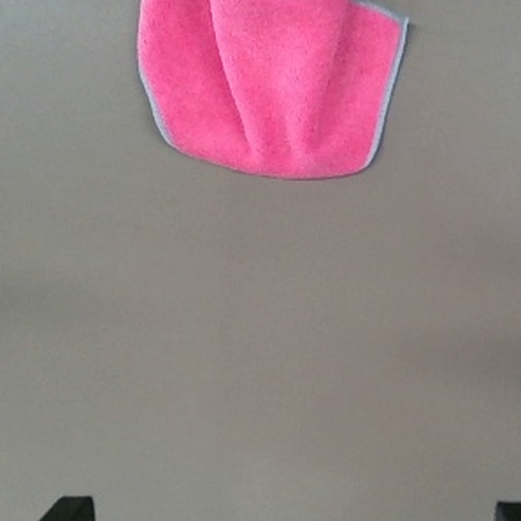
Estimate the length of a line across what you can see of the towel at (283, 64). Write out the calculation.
Real size ≈ 19.8 cm
Edge pixels: (136, 37), (392, 85)
Size in pixels = √((392 - 136)² + (85 - 37)²) = 260 px
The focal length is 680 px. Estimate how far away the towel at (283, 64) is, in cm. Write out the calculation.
Distance from the camera = focal length × real size / size in pixels = 680 × 19.8 / 260 = 51.8 cm
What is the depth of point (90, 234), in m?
0.566
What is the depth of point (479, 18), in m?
0.522
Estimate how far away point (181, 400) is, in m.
0.609
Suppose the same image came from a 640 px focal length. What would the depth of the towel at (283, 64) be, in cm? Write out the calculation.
Distance from the camera = focal length × real size / size in pixels = 640 × 19.8 / 260 = 48.7 cm
